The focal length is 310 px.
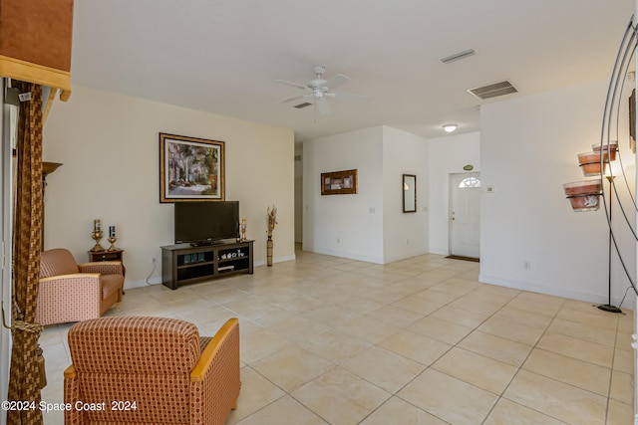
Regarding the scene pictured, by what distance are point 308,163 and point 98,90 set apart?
4.72 meters

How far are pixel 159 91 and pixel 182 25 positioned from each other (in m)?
1.94

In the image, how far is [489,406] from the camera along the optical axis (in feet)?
6.77

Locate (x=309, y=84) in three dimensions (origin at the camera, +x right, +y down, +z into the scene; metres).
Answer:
(-0.11, -1.46, 3.55)

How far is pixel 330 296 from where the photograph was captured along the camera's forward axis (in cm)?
440

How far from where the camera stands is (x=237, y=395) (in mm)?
2086

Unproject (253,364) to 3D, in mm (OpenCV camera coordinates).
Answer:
(-537, 1255, 2582)

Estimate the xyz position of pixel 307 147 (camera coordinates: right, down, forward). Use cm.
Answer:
(-30, -169, 816)

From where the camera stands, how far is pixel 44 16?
1290mm

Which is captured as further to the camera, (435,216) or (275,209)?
(435,216)

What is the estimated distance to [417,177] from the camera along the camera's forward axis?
7590 mm

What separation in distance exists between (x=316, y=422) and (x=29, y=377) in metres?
1.50

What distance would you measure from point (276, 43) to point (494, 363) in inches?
138

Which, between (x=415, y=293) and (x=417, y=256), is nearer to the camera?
(x=415, y=293)

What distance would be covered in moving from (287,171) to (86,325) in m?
5.68

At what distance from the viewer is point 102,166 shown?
4484mm

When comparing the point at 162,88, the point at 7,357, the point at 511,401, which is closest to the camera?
the point at 7,357

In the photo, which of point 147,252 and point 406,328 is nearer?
point 406,328

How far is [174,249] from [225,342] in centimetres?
345

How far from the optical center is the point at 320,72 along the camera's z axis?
358cm

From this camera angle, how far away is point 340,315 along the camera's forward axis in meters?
3.67

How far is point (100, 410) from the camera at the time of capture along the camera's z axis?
1.43 meters

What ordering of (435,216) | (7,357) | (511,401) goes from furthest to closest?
1. (435,216)
2. (511,401)
3. (7,357)
